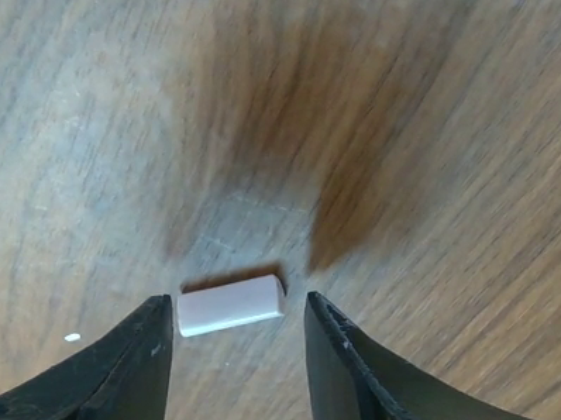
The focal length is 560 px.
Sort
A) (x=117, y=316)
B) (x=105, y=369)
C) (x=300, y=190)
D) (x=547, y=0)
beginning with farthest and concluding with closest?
(x=117, y=316), (x=300, y=190), (x=547, y=0), (x=105, y=369)

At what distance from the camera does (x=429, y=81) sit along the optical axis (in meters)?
0.132

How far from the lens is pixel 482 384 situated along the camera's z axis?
18.1cm

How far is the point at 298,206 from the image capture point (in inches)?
5.86

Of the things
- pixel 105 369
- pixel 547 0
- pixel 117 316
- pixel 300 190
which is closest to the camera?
pixel 105 369

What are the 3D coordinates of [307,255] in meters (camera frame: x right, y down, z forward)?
(0.008, 0.013, 0.157)

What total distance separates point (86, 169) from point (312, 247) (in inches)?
2.54

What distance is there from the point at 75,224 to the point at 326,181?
71 millimetres

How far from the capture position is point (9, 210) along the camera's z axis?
0.151 metres

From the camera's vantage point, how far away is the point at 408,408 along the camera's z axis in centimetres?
7.6

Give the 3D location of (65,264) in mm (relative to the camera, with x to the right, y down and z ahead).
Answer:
(-64, 16, 160)

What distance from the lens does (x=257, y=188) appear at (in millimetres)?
146

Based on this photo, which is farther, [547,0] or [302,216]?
[302,216]

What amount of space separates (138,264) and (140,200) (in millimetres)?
21

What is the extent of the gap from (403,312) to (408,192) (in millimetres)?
40

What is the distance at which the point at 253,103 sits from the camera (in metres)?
0.135

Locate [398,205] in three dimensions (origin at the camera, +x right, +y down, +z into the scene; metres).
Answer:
(0.031, -0.001, 0.148)

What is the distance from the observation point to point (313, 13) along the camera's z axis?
0.409ft

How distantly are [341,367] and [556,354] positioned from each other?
108 mm

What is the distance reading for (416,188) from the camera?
146 mm

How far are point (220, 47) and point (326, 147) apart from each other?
0.035 m

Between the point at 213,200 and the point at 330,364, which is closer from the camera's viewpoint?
the point at 330,364
